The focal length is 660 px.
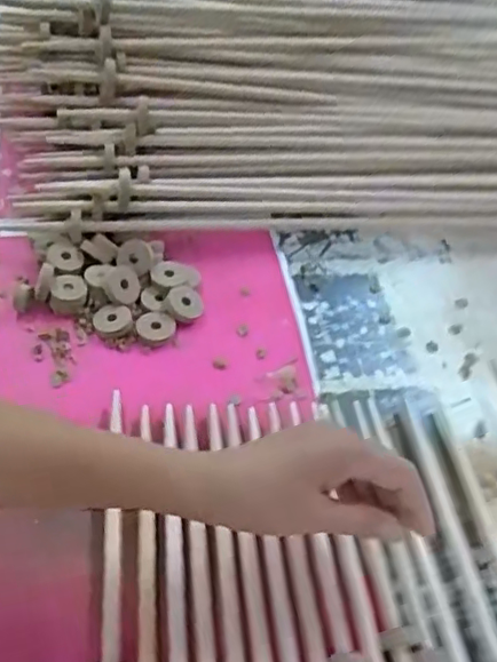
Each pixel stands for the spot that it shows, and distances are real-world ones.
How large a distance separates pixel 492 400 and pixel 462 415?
0.107 feet

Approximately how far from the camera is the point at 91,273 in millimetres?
618

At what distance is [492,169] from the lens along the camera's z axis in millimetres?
781

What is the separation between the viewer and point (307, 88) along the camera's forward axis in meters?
0.784

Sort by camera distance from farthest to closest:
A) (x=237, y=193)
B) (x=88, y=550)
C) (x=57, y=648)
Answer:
(x=237, y=193), (x=88, y=550), (x=57, y=648)

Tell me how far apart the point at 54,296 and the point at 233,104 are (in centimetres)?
29.1

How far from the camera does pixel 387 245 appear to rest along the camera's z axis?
0.730 m

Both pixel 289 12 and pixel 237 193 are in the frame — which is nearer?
pixel 237 193

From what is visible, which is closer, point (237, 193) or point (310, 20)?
point (237, 193)

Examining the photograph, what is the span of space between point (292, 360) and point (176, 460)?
0.241 metres

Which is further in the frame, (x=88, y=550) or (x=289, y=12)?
(x=289, y=12)

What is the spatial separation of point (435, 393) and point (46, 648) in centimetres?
38.6

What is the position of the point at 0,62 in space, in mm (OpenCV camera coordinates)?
(-299, -312, 807)

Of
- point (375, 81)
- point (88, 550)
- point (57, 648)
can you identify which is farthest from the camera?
point (375, 81)

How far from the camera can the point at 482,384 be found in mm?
617

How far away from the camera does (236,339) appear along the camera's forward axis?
61.2 cm

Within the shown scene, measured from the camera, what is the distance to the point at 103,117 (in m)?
0.705

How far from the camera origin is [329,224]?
0.725m

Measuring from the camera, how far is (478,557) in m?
0.499

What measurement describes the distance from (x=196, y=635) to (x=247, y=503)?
9.1 centimetres

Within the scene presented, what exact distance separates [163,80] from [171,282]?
23.2cm

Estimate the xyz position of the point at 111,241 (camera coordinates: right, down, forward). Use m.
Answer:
(-0.135, -0.081, 0.642)

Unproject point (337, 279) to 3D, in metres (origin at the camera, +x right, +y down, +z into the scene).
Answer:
(0.080, -0.044, 0.694)
